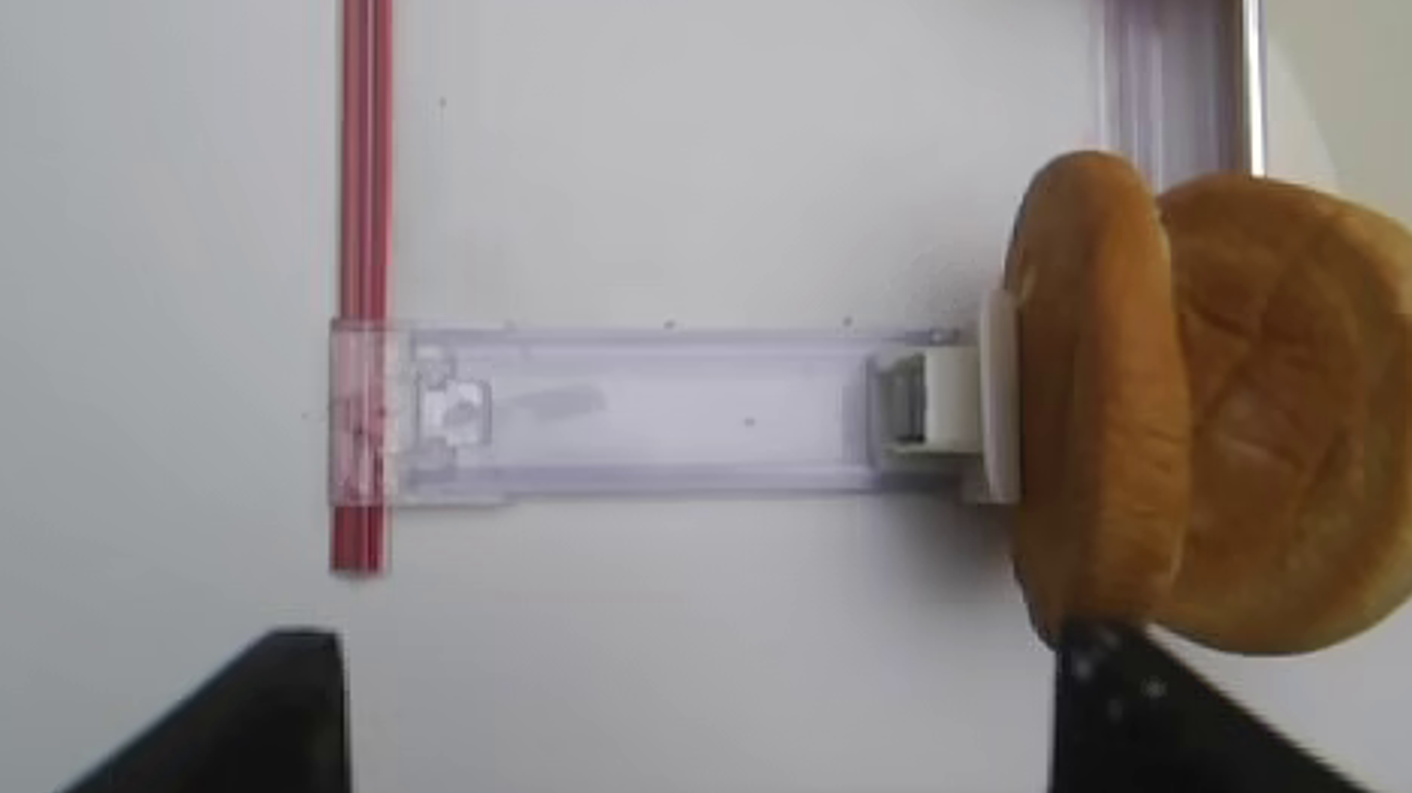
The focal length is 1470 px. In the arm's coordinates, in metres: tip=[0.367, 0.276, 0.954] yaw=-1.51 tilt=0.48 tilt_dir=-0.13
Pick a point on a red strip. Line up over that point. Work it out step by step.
Red strip: at (363, 185)
Where the gripper would land: (600, 609)
Offset right in the image ≈ -0.050 m
Offset up in the image ≈ 0.089 m
Image right, in the arm's axes = (cos(yaw), sin(yaw)) = (cos(-1.51), sin(-1.51)) = (0.061, -0.998)
Image up, in the arm's axes = (-sin(yaw), cos(yaw)) = (0.998, 0.061)
Move = offset right × image right + offset up × image up = -0.050 × (0.061, -0.998) + 0.089 × (0.998, 0.061) = (0.086, 0.055) m
Goal = tip + move = (0.367, 0.276) + (0.086, 0.055) = (0.453, 0.331) m
Length of the move = √(0.086² + 0.055²) = 0.102 m
Lined up before moving (within 0.02 m)? 0.102 ≥ 0.02, so no
